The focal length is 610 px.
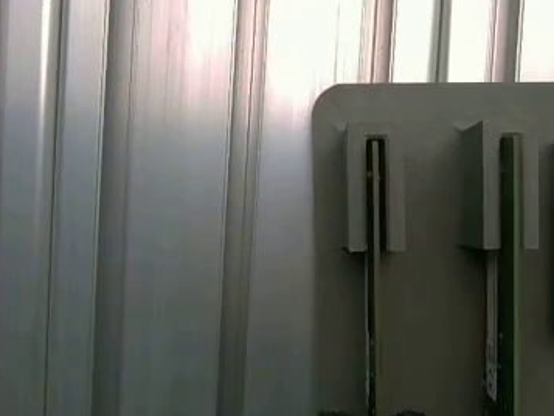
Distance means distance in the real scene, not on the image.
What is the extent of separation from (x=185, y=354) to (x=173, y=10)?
10.8 cm

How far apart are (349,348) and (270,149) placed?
0.066 meters

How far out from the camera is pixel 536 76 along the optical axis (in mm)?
188

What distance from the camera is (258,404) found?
7.50 inches

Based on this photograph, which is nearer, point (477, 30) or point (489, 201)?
point (489, 201)

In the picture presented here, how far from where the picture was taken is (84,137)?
19.7 cm

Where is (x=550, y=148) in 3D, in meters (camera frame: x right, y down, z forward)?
(0.083, -0.018, 0.180)

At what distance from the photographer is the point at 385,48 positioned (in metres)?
0.193

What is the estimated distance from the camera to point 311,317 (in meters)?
0.189

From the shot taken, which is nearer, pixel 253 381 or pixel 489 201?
pixel 489 201

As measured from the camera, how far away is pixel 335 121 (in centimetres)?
18.7

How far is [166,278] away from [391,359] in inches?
2.92

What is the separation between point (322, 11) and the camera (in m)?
0.193

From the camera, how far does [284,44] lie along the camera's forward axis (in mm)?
194

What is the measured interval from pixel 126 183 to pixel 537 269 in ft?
0.426

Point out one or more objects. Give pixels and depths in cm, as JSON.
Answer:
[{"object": "ram", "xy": [373, 266], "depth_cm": 16.1}, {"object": "thicker green expansion card", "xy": [502, 278], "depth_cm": 16.4}, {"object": "flat grey plastic holder", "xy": [436, 342], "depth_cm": 18.1}]

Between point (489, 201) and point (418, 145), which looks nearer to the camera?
point (489, 201)

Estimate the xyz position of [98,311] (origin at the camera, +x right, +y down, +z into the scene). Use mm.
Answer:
(-56, 33, 196)
